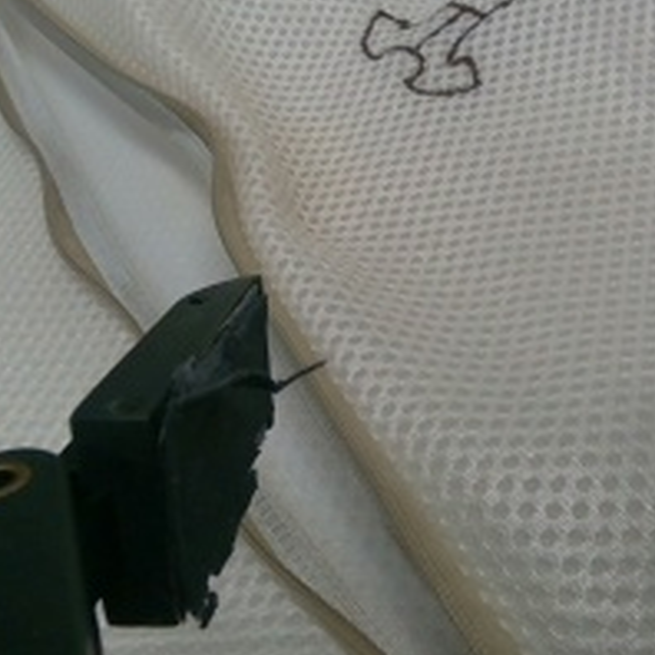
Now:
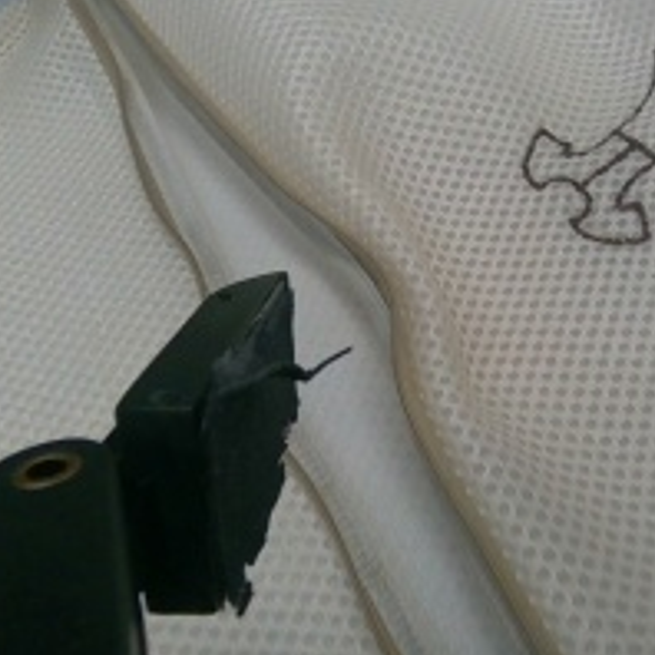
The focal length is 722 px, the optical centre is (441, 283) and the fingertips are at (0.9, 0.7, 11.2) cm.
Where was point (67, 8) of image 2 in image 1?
out of view
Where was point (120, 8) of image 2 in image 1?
out of view
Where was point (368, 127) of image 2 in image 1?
[207, 19]
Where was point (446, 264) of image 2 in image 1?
[285, 132]
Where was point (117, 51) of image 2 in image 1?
out of view
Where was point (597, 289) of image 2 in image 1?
[429, 134]
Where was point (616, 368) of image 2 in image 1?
[450, 199]
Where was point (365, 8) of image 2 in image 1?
out of view
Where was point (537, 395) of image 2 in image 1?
[369, 230]
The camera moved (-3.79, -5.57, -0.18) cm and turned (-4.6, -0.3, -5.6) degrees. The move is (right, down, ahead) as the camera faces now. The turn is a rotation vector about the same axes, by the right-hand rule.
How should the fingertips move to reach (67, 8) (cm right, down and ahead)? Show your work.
Match in image 1: out of view, so can't triangulate
Estimated depth ≈ 24.2 cm
Right of the camera ≈ -12.7 cm
Down from the camera ≈ -9.3 cm
From the fingertips = (right, down, depth) - fingertips = (-12.7, -9.3, 24.2) - (0.9, 0.7, 11.2) = (-13.6, -10.0, 13.0) cm
Would the fingertips close on that exact spot? no
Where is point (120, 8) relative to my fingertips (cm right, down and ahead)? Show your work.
Match in image 1: out of view, so can't triangulate
Estimated depth ≈ 24.4 cm
Right of the camera ≈ -11.0 cm
Down from the camera ≈ -9.4 cm
From the fingertips = (right, down, depth) - fingertips = (-11.0, -9.4, 24.4) - (0.9, 0.7, 11.2) = (-11.9, -10.1, 13.2) cm
Would the fingertips close on that exact spot? no
